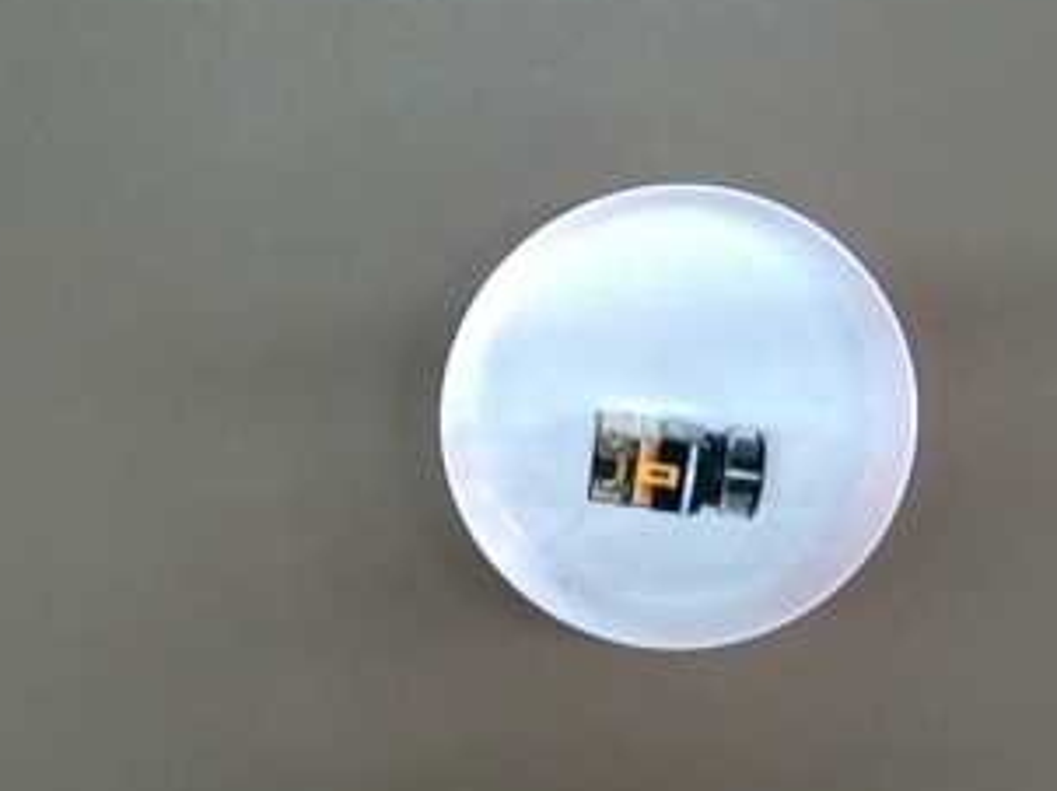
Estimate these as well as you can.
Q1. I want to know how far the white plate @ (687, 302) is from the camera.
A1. About 20.7 inches.

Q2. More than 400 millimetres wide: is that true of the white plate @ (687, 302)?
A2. No.

